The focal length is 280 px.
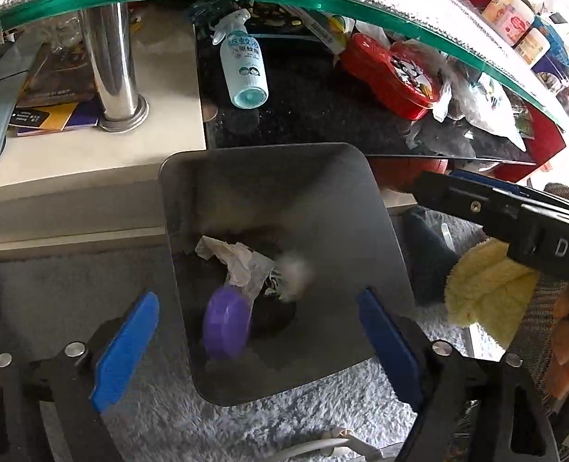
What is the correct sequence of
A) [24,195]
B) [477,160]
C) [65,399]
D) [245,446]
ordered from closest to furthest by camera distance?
[65,399] < [24,195] < [245,446] < [477,160]

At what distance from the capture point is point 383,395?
1.384 feet

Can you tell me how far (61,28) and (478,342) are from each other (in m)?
0.93

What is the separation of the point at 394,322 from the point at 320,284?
0.400 ft

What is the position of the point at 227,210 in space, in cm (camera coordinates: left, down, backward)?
(4.3, -1.5, -20.6)

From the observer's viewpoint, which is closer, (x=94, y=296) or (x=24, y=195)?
(x=24, y=195)

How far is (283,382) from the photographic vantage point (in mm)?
181

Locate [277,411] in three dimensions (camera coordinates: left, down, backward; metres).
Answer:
(0.005, 0.276, -0.367)

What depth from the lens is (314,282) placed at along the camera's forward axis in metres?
0.21

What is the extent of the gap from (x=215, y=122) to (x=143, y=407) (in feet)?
1.27

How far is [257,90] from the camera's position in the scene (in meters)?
0.24

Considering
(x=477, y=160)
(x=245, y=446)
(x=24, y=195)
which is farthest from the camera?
(x=477, y=160)

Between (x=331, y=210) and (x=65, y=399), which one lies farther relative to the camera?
(x=331, y=210)

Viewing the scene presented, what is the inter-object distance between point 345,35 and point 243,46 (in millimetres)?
167

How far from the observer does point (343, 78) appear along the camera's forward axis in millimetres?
340

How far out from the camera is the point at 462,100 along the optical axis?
35.1 cm

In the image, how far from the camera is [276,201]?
0.727 ft

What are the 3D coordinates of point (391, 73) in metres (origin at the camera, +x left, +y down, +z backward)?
(-0.145, -0.202, -0.309)

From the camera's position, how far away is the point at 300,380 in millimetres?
185

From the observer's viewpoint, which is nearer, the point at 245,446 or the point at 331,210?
the point at 331,210

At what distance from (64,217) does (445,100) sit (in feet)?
1.71

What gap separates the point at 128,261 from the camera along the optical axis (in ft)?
1.21

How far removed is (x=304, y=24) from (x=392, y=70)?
5.30 inches
